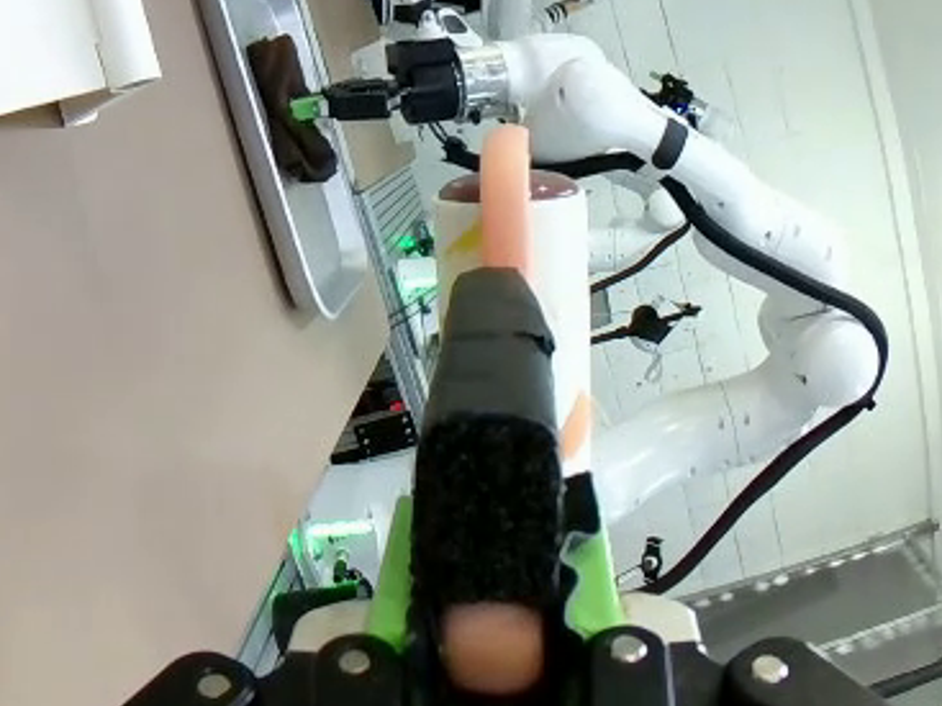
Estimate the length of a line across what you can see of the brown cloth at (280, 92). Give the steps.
Actual size ≈ 15.4 cm
Edge pixels: (262, 42), (314, 182)
Apparent size = √((314 − 262)² + (182 − 42)²) = 149 px
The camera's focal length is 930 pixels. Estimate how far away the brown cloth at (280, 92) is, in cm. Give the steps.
Depth = focal length × actual size ÷ apparent size = 930 × 15.4 ÷ 149 = 96.1 cm
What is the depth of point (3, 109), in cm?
39.5
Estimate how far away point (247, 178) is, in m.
0.816
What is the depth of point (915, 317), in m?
3.773
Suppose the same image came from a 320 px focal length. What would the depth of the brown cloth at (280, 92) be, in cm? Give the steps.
Depth = focal length × actual size ÷ apparent size = 320 × 15.4 ÷ 149 = 33.1 cm
